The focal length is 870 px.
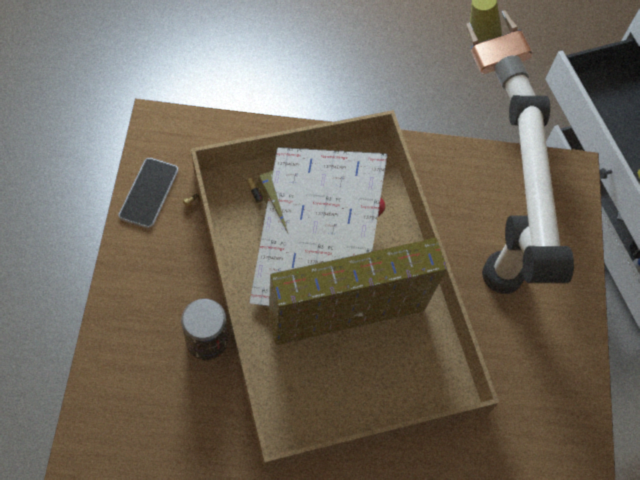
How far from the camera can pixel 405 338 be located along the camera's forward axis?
156.4cm

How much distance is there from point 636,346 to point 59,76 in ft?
6.136

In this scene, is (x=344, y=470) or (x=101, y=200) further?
(x=101, y=200)

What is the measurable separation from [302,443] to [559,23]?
195.4 cm

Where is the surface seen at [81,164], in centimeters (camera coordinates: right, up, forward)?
(-69.6, 22.0, 254.1)

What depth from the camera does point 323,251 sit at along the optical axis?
154.8 centimetres

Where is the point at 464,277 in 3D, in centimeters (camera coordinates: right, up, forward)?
(27.0, -7.0, 162.9)

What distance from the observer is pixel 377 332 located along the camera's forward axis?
1.566 meters

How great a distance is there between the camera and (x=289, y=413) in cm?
149.1

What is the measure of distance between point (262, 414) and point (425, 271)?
14.77 inches

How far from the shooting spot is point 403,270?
1.397 meters

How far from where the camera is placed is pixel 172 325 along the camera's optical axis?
5.093 feet

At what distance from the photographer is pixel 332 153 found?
159.4 cm

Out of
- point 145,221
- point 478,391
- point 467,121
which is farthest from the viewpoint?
point 467,121

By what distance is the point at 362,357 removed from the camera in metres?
1.544

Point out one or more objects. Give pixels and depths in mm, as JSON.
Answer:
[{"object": "phone", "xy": [148, 193], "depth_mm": 1658}]

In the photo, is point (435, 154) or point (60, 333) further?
point (60, 333)

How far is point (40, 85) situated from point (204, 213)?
1.277m
